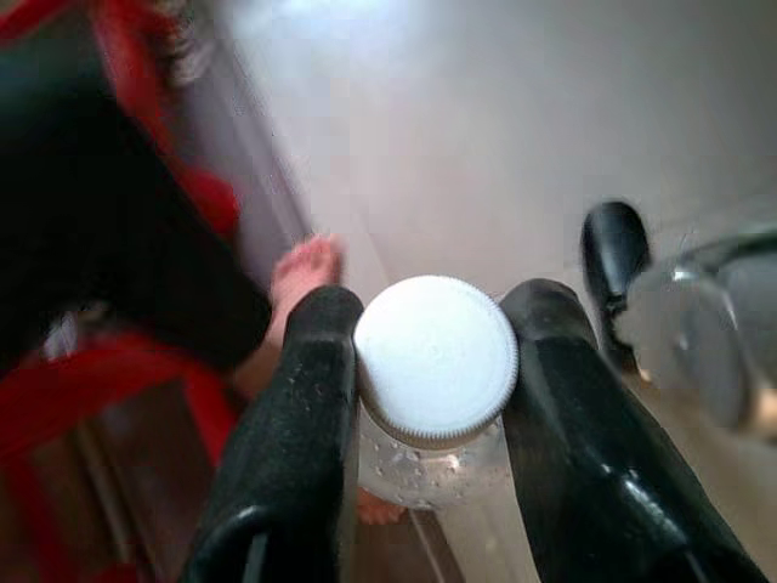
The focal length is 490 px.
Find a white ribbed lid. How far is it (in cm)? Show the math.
Pixel: (435, 340)
Opposite edges: (426, 275), (449, 446)
Size in the image = √((449 − 426)² + (446 − 275)²) = 173 px
True size ≈ 3.0 cm
Distance from the camera = focal length × true size ÷ size in the image = 490 × 3.0 ÷ 173 = 8.5 cm
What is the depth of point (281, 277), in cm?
59.6
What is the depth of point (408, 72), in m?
0.629
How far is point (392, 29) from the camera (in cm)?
63.2
